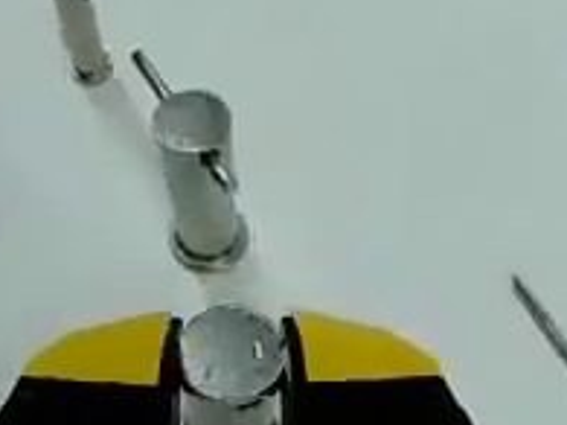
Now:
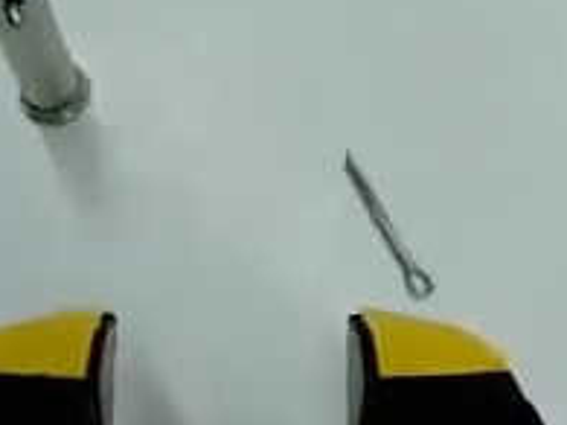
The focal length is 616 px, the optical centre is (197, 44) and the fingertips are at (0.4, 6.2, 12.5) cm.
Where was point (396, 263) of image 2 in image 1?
out of view
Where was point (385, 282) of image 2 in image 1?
[556, 389]
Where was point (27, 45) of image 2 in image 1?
[206, 196]
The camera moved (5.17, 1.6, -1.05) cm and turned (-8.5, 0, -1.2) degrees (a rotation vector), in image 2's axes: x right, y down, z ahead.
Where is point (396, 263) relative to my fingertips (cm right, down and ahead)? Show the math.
Same point in image 1: out of view, so can't triangulate
Depth by eye ≈ 17.1 cm
Right of the camera ≈ 6.0 cm
Down from the camera ≈ 6.6 cm
From the fingertips = (right, down, depth) - fingertips = (6.0, 6.6, 17.1) - (0.4, 6.2, 12.5) = (5.6, 0.4, 4.6) cm
Between the fingers? no
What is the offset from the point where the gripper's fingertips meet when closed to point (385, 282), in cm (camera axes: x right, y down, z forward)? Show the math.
Same point in image 1: (556, 389)
Lens distortion: too large to triangulate
Depth by eye ≈ 16.7 cm
Right of the camera ≈ 5.6 cm
Down from the camera ≈ 7.0 cm
From the fingertips = (right, down, depth) - fingertips = (5.6, 7.0, 16.7) - (0.4, 6.2, 12.5) = (5.2, 0.8, 4.2) cm
Between the fingers? no
